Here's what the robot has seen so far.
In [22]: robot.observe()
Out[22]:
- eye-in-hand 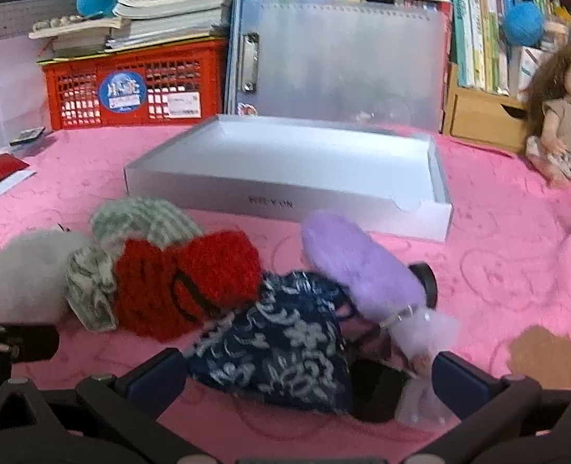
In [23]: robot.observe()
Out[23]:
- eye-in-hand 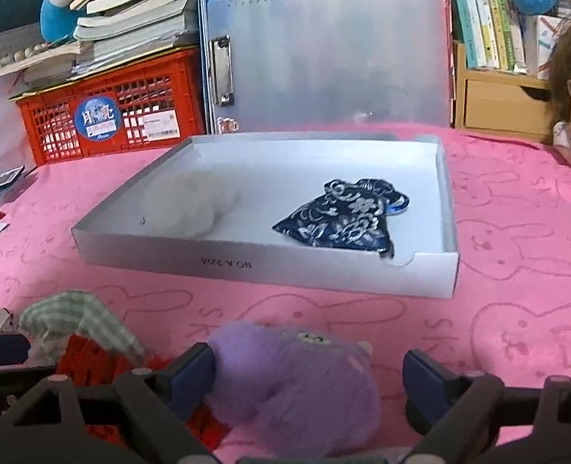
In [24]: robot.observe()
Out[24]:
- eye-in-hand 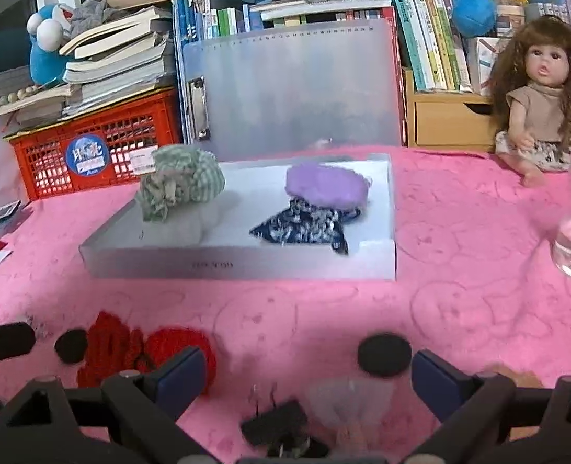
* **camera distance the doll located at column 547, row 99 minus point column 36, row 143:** -21 centimetres
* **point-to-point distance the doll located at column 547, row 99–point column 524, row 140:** 11 centimetres
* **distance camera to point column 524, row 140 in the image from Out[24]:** 40 centimetres
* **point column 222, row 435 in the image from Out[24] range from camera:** 19 centimetres
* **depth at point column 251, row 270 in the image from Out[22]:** 20 centimetres
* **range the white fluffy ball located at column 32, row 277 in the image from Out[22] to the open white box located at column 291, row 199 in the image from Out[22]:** 21 centimetres
